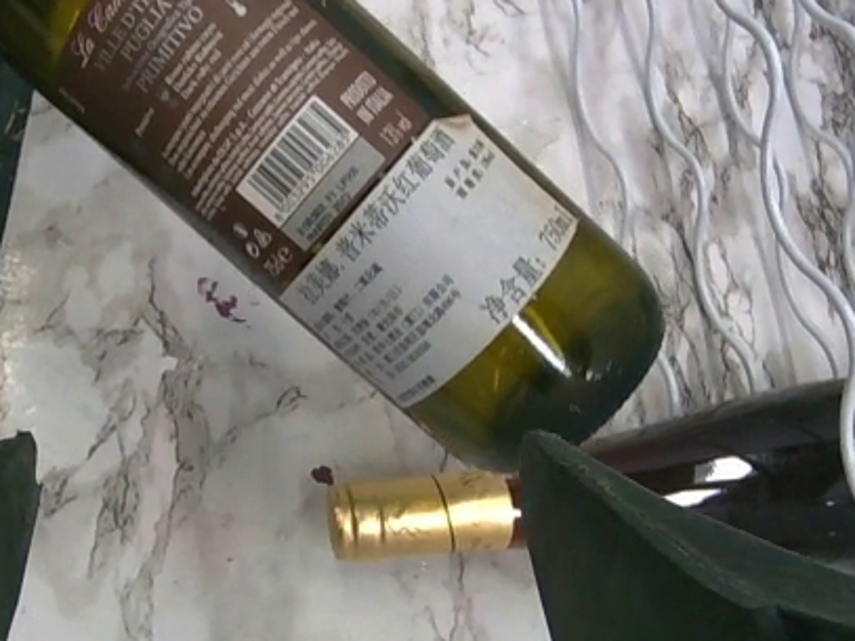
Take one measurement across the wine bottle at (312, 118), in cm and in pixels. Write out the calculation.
Actual size: about 6.8 cm
Edge pixels: (206, 237), (388, 33)
Size in the image = sqrt((388 - 206)^2 + (237 - 33)^2) = 273 px
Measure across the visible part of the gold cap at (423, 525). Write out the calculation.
Actual size: about 2.6 cm
Edge pixels: (420, 478), (426, 553)
Size in the image = sqrt((426 - 420)^2 + (553 - 478)^2) = 75 px
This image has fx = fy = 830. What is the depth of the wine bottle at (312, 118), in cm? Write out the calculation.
Distance = focal length * actual size / size in the image = 830 * 6.8 / 273 = 20.7 cm
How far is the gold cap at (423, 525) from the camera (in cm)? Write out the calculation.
Distance = focal length * actual size / size in the image = 830 * 2.6 / 75 = 28.8 cm
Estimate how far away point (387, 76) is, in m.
0.197
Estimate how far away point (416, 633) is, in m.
0.320
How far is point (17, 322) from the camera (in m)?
0.325
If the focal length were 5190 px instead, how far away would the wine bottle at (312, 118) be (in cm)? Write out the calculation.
Distance = focal length * actual size / size in the image = 5190 * 6.8 / 273 = 129.3 cm
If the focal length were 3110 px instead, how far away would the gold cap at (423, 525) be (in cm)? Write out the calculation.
Distance = focal length * actual size / size in the image = 3110 * 2.6 / 75 = 107.8 cm
